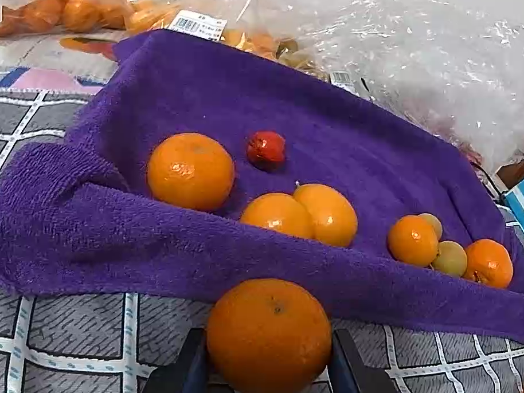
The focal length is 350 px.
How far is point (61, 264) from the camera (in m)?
0.108
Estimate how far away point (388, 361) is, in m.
0.166
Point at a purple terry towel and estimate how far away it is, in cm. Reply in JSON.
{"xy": [103, 235], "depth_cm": 10.9}
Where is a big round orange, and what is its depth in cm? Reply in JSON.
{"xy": [269, 338], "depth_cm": 10.1}
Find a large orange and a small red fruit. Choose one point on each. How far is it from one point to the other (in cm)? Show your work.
Large orange: pixel (190, 170), depth: about 14.7 cm
Small red fruit: pixel (266, 149), depth: about 20.1 cm
Gap across the image: about 4.1 cm
Depth gap = 20.1 - 14.7 = 5.4 cm
Straight-line distance = sqrt(gap across the image^2 + depth gap^2) = sqrt(4.1^2 + 5.4^2) = 6.8 cm
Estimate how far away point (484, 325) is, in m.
0.200
